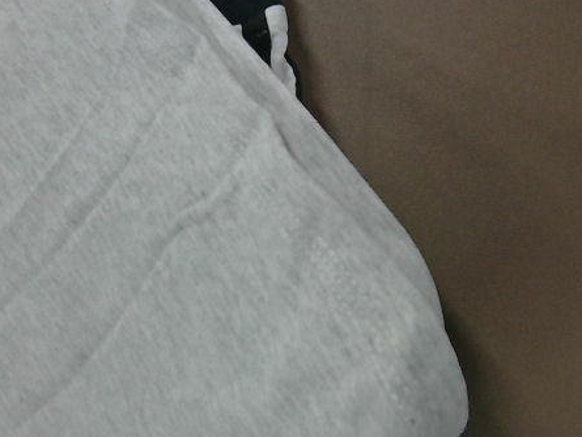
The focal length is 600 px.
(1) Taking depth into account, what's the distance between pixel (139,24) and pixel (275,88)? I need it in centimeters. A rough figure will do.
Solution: 6
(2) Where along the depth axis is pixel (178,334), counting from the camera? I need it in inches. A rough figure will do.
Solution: 9
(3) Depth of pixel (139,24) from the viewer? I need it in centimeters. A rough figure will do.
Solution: 24
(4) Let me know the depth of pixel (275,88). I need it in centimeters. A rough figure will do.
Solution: 21
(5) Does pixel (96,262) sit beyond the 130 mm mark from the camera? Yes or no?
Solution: yes
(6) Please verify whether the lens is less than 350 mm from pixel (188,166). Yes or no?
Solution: yes
